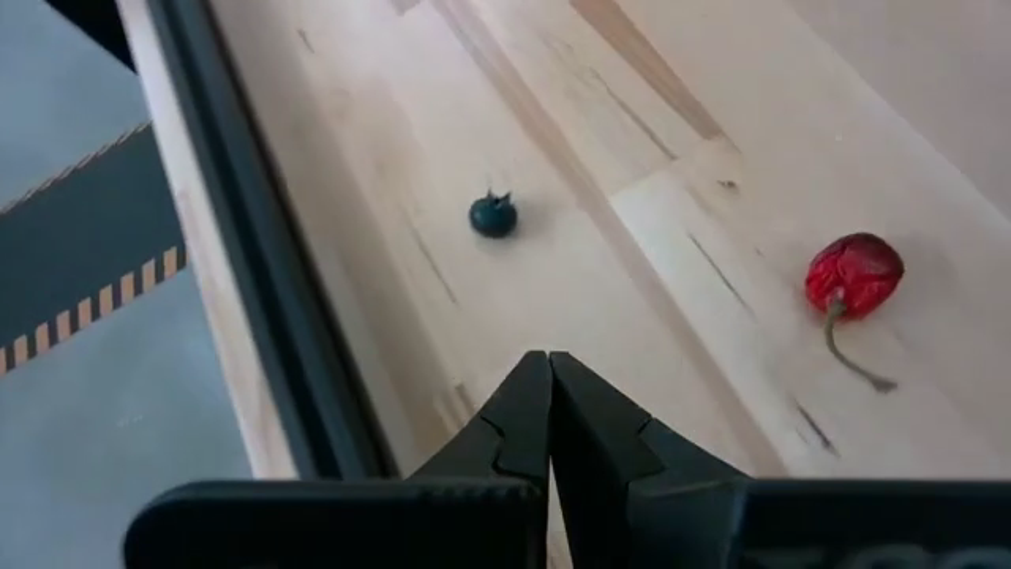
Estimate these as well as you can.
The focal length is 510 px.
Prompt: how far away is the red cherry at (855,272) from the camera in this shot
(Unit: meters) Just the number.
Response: 0.128

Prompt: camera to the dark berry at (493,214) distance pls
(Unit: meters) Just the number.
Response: 0.160

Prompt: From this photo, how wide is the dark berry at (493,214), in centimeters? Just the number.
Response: 1.5

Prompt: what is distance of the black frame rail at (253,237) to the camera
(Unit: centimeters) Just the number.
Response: 16.8

